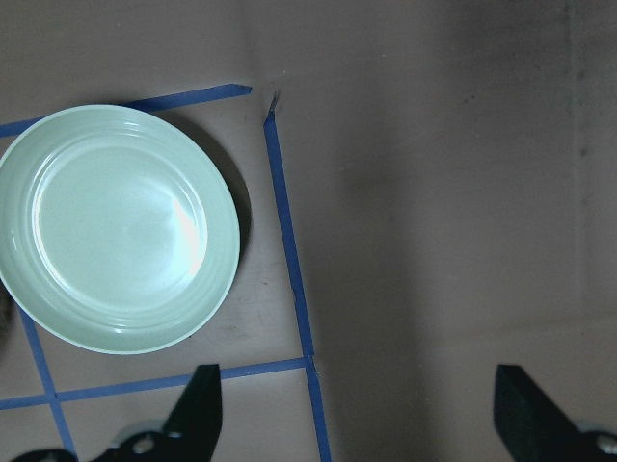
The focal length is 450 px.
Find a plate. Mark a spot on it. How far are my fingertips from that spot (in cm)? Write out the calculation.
Where the fingertips would meet: at (345, 392), depth ≈ 16.0 cm
Plate: at (120, 235), depth ≈ 36.7 cm
Forward = object depth - fingertip depth = 36.7 - 16.0 = 20.7 cm
Right of the fingertips ≈ -16.9 cm
Down from the fingertips ≈ -5.5 cm
Straight-line distance = sqrt(forward^2 + right^2 + down^2) = sqrt(20.7^2 + (-16.9)^2 + (-5.5)^2) = 27.3 cm
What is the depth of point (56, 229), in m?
0.36
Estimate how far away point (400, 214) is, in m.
0.37
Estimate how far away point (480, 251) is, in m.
0.37
